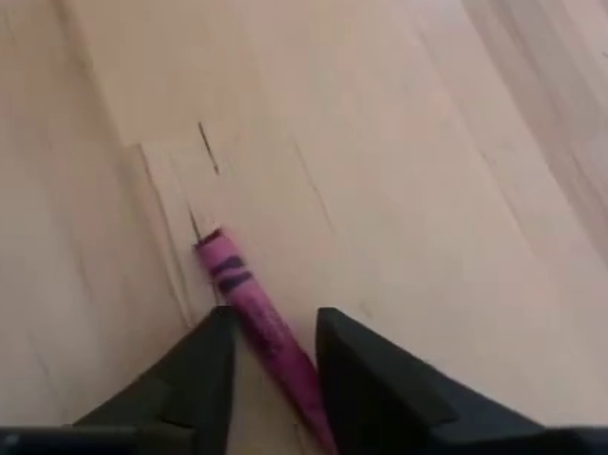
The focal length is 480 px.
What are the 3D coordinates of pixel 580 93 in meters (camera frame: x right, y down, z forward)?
(0.081, -0.040, 0.156)

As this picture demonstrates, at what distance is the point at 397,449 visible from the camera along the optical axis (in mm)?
68

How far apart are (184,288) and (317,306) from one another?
32mm

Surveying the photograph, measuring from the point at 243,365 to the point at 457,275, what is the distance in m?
0.059

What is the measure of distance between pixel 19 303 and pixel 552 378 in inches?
5.02

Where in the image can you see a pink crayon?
(258, 316)

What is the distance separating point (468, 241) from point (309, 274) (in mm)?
44

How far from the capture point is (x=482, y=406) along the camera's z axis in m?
0.066

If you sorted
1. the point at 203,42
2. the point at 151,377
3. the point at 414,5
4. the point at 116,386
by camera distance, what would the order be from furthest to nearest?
the point at 414,5 > the point at 203,42 > the point at 116,386 > the point at 151,377

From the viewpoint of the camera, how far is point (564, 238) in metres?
0.139

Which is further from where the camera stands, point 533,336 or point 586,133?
point 586,133

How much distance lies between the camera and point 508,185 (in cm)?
13.9

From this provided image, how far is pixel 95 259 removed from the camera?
103 millimetres

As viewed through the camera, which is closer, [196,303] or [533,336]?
[196,303]

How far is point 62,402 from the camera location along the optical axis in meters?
0.093

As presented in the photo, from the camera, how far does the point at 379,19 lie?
14.5 centimetres

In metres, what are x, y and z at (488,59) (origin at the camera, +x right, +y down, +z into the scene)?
(0.054, -0.049, 0.151)

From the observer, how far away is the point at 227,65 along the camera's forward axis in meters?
0.127
